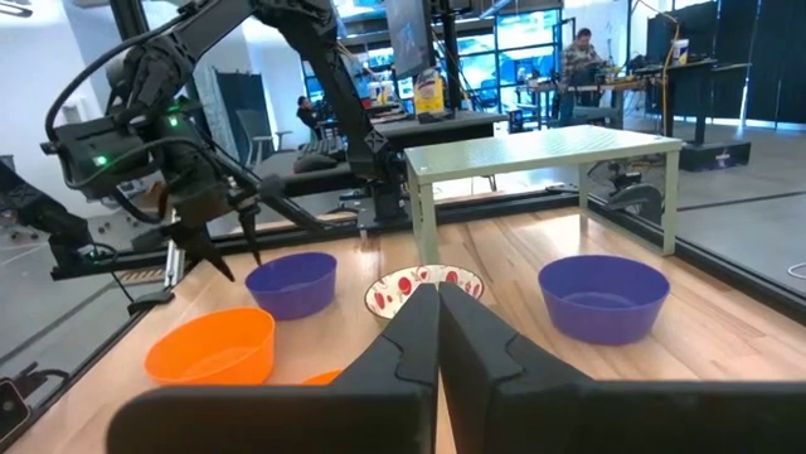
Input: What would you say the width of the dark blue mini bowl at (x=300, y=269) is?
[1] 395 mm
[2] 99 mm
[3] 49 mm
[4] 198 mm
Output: 2
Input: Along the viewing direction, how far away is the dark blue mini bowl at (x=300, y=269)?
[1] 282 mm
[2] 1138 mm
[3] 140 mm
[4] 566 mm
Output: 4
